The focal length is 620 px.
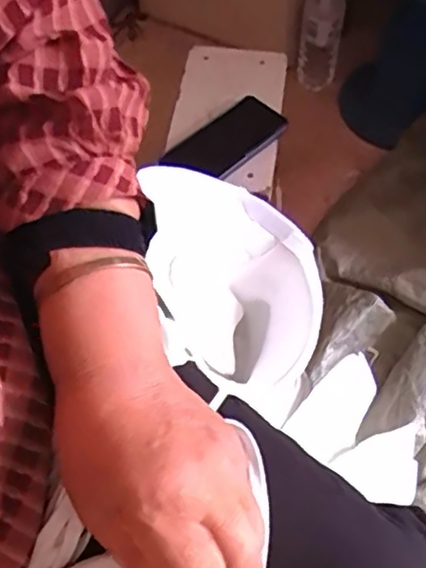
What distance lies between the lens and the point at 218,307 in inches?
23.44

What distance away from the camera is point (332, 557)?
0.321 metres

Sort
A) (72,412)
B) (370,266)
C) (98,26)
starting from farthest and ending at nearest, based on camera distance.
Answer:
(370,266) > (98,26) > (72,412)

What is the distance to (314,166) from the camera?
102.9cm

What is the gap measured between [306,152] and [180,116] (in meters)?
0.250

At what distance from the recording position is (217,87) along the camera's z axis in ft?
2.823

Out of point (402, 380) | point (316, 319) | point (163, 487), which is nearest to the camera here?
point (163, 487)

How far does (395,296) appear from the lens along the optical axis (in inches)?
36.16

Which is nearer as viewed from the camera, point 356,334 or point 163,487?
point 163,487

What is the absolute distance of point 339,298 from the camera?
0.858 metres

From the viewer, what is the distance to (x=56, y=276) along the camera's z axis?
1.041ft

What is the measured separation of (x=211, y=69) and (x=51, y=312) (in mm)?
645

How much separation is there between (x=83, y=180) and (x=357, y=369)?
0.498 m

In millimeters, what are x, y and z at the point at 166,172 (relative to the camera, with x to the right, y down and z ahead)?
(-36, -87, 495)

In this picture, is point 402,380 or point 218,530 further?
point 402,380

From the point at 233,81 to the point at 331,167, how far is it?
0.243 metres

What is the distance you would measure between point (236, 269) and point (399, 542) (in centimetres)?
30.4

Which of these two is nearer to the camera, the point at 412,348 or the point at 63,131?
the point at 63,131

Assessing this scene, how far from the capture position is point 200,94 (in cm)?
86.0

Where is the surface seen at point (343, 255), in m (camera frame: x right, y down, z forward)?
(0.201, -0.043, 0.952)

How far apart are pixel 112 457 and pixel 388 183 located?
2.756ft

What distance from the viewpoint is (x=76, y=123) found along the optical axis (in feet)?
1.008

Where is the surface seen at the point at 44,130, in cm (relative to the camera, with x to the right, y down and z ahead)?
(-8.1, -7.4, 30.8)
